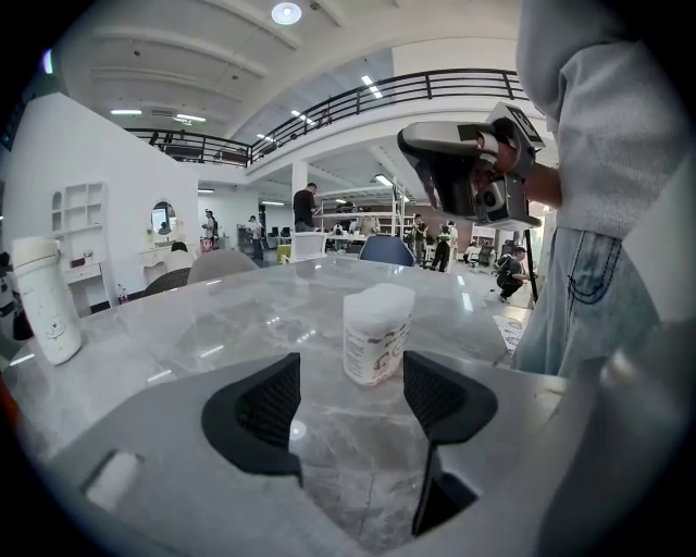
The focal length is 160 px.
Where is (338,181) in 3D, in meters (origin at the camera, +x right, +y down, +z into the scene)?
(-0.372, -2.888, 4.788)

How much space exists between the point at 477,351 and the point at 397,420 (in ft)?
0.49

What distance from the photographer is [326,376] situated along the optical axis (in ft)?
0.49

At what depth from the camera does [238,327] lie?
216mm

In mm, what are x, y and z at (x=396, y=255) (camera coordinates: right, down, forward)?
(366, -138, 1278)

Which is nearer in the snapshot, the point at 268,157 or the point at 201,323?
the point at 201,323

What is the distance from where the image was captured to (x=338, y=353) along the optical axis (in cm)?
18.5

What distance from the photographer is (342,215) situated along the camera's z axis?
2889 millimetres

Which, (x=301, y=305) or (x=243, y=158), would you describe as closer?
(x=301, y=305)

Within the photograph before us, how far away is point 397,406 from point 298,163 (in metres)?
3.96

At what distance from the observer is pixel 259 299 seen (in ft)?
1.04

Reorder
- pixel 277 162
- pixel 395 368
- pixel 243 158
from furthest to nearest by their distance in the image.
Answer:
1. pixel 243 158
2. pixel 277 162
3. pixel 395 368

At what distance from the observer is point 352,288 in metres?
0.40

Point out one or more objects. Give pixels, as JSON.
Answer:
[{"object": "white flask", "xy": [47, 304]}, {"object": "railed balcony", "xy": [359, 103]}]

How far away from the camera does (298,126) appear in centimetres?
318.1

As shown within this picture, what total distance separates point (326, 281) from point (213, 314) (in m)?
0.28

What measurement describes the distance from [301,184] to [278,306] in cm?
362.1

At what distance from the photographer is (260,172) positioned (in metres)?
3.74
